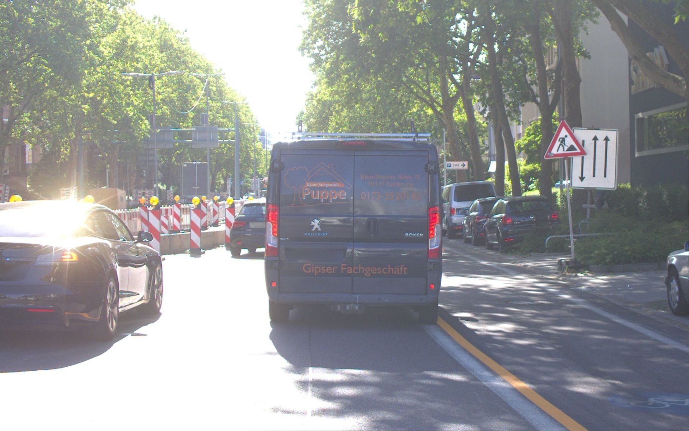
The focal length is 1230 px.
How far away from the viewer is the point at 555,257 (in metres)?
29.1

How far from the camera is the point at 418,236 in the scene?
1347 centimetres

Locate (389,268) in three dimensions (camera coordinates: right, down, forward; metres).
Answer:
(0.52, 0.63, 13.53)

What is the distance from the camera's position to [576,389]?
33.0ft

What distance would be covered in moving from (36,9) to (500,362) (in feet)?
164

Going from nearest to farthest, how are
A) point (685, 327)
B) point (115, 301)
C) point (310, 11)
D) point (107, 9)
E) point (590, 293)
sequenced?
point (115, 301), point (685, 327), point (590, 293), point (310, 11), point (107, 9)

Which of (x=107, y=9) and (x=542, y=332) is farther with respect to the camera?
(x=107, y=9)

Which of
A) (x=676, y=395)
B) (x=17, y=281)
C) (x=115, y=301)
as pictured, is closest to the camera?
(x=676, y=395)

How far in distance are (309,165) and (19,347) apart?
3.62 m

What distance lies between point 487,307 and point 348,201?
4.57 metres

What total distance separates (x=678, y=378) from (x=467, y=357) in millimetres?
2097

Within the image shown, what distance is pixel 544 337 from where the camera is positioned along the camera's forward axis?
13731 millimetres

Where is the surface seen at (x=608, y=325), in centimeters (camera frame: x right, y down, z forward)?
(326, 140, 1507)

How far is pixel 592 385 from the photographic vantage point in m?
10.2

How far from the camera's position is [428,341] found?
13.2 m

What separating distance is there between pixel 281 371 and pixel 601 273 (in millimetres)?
13783

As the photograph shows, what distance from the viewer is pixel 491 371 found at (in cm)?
1095

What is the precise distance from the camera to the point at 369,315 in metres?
13.3

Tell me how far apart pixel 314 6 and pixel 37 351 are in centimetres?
5514

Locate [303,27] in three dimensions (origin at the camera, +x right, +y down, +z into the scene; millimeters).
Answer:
(-2075, -9736, 65551)

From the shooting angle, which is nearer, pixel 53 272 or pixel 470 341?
pixel 53 272

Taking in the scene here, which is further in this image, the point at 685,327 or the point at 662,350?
the point at 685,327

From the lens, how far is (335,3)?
64.5m
